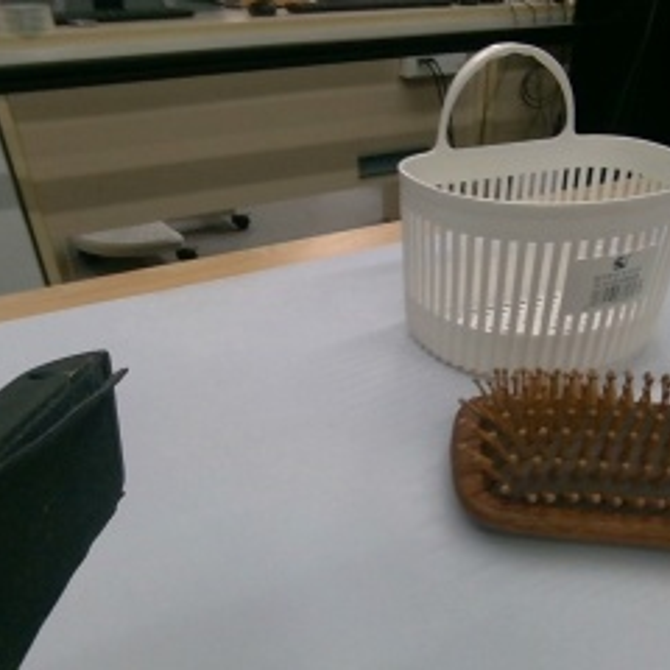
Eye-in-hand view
The basket located at (548, 258) is roughly 0.157 metres across.
Of the two, the basket located at (548, 258) and the hairbrush located at (573, 453), the farther is the basket.
